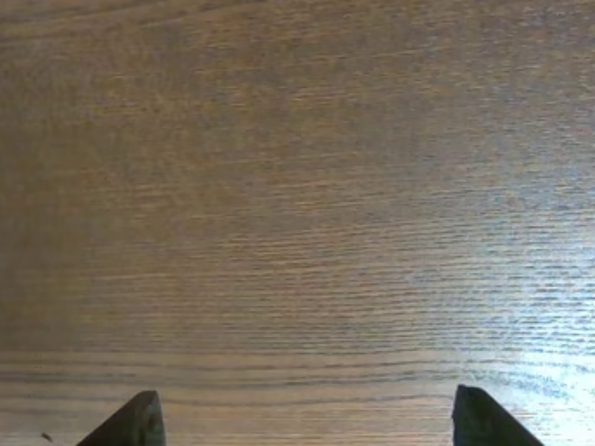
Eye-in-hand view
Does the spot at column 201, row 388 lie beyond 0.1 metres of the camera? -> yep
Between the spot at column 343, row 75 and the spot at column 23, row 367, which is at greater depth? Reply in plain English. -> Of the pair the spot at column 343, row 75 and the spot at column 23, row 367, the one farther out is the spot at column 23, row 367.
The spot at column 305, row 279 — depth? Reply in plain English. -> The scene depth at the spot at column 305, row 279 is 0.228 metres.
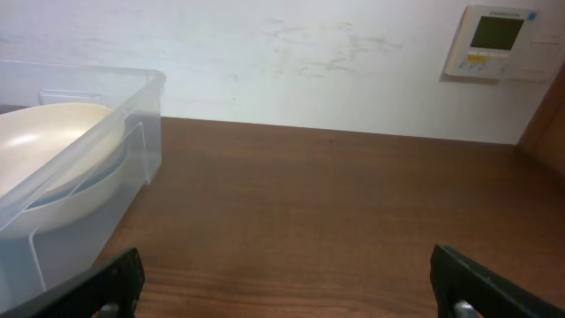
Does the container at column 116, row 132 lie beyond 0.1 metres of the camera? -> yep
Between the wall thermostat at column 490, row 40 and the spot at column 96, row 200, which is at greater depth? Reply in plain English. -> Of the pair the wall thermostat at column 490, row 40 and the spot at column 96, row 200, the one farther out is the wall thermostat at column 490, row 40.
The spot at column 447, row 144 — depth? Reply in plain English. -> The scene depth at the spot at column 447, row 144 is 0.615 metres.
